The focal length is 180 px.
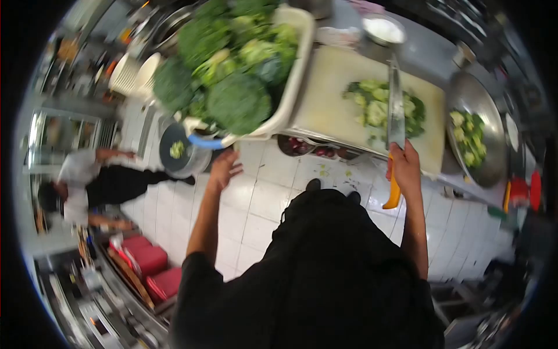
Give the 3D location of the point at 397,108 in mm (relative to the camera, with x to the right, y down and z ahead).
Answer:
(246, -150, 310)

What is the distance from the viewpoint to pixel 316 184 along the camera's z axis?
133.4 cm

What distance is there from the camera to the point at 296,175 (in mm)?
1370

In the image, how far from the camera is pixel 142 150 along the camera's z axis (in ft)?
5.789

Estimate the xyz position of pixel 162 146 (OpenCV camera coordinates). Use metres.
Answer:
(-0.821, -0.206, 0.984)

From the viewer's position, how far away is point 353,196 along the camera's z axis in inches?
48.13

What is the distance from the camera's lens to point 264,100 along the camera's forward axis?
306 millimetres

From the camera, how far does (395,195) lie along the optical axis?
0.349 metres

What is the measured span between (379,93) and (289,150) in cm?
67.2

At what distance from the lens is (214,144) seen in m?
0.366

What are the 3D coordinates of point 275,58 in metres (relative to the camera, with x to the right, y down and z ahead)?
(-0.018, -0.237, 0.298)

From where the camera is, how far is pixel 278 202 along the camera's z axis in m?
1.399

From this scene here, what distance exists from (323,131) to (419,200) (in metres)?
0.318

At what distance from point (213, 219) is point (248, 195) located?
1.022m

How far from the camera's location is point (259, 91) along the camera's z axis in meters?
0.295
